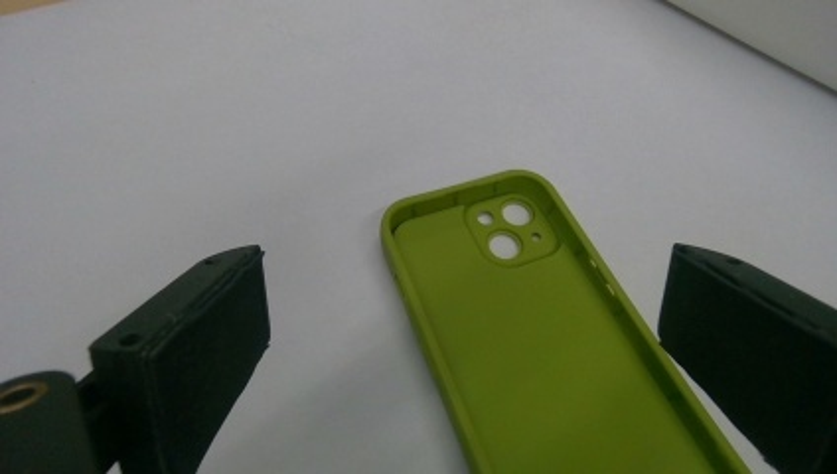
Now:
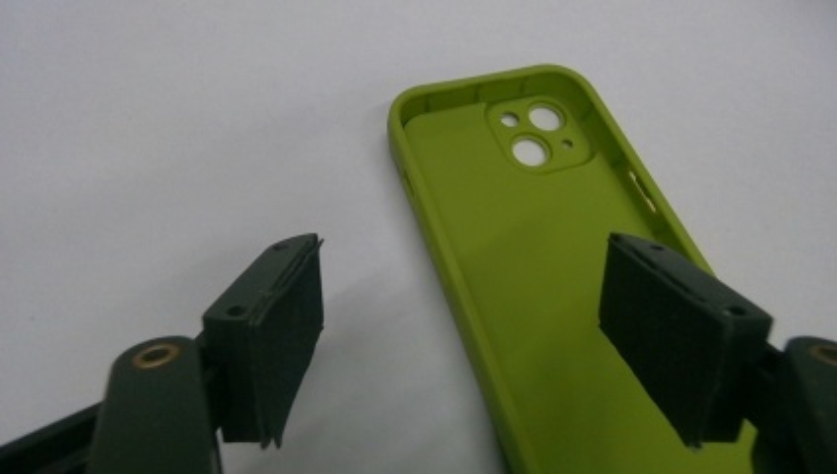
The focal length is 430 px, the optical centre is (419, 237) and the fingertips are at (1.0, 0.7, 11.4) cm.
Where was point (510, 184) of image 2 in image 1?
[487, 277]
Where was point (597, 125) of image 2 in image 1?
[560, 218]
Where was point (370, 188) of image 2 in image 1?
[367, 289]
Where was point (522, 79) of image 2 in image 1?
[493, 183]
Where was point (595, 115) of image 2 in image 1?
[557, 210]
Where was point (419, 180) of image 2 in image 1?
[405, 276]
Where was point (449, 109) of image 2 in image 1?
[432, 213]
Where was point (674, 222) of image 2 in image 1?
[628, 306]
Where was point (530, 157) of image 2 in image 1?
[504, 250]
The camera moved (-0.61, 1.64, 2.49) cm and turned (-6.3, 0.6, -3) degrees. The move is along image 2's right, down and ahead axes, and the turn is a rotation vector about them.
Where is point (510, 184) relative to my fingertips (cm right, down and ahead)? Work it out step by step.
Match in image 1: (487, 277)
Lens distortion: small
Without the rotation = (487, 277) rotated by (6.3, -0.6, 3) degrees = (481, 233)
Parallax in y = 233 - 184 = 49 px
Pixels from centre = 233 - 237 = -4 px
Depth = (focal length · move down - pixels from centre · move ahead) / parallax = (430 · 1.64 - (-4) · 2.49) / 49 = (705.2 - (-9.96)) / 49 = 715.16 / 49 = 14.6 cm
Right of the camera = (x - centre x) · depth / focal length = (510 - 419) · 14.6 / 430 = 3.1 cm
Down from the camera = (y - centre y) · depth / focal length = (184 - 237) · 14.6 / 430 = -1.8 cm
Offset = (right, down, depth) - fingertips = (3.1, -1.8, 14.6) - (1.0, 0.7, 11.4) = (2.1, -2.5, 3.2) cm
Would the fingertips close on that exact spot? no
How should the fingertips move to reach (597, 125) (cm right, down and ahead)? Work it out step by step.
Match in image 1: (560, 218)
Lens distortion: small
Without the rotation = (560, 218) rotated by (6.3, -0.6, 3) degrees = (558, 178)
Parallax in y = 178 - 125 = 53 px
Pixels from centre = 178 - 237 = -59 px
Depth = (focal length · move down - pixels from centre · move ahead) / parallax = (430 · 1.64 - (-59) · 2.49) / 53 = (705.2 - (-146.91)) / 53 = 852.11 / 53 = 16.1 cm
Right of the camera = (x - centre x) · depth / focal length = (597 - 419) · 16.1 / 430 = 6.7 cm
Down from the camera = (y - centre y) · depth / focal length = (125 - 237) · 16.1 / 430 = -4.2 cm
Offset = (right, down, depth) - fingertips = (6.7, -4.2, 16.1) - (1.0, 0.7, 11.4) = (5.7, -4.9, 4.7) cm
Would the fingertips close on that exact spot? no
